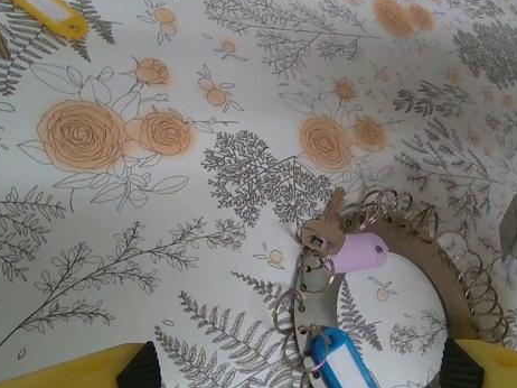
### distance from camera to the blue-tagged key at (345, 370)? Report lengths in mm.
224 millimetres

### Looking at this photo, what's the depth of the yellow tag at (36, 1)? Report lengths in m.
0.227 metres

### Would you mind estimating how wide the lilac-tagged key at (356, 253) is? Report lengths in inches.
0.9 inches

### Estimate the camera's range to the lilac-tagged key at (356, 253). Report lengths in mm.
262 millimetres

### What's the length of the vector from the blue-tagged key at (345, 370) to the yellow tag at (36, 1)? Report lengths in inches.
9.9 inches

